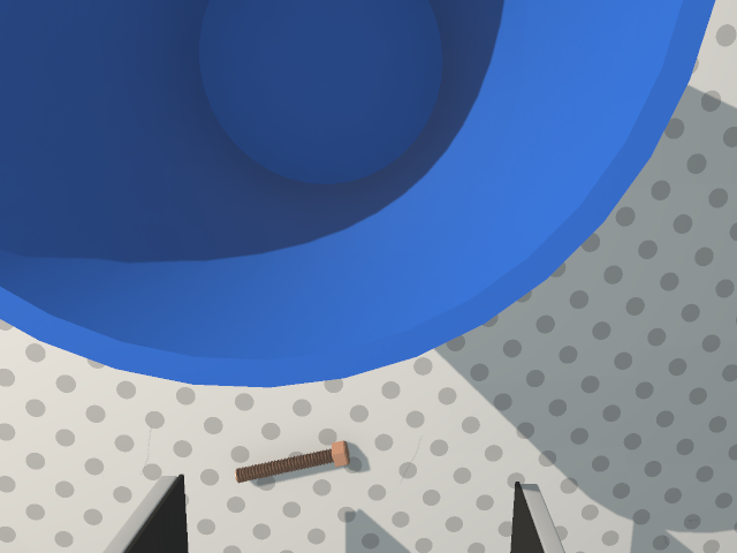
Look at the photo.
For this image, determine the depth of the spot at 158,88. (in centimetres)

11.5 centimetres

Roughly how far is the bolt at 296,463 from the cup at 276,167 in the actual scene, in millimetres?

78 millimetres

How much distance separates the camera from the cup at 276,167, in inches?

5.5 inches

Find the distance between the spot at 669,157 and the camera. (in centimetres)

14.1 centimetres

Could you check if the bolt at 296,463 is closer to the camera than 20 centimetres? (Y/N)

Y

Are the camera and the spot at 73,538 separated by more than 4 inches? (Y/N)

Y

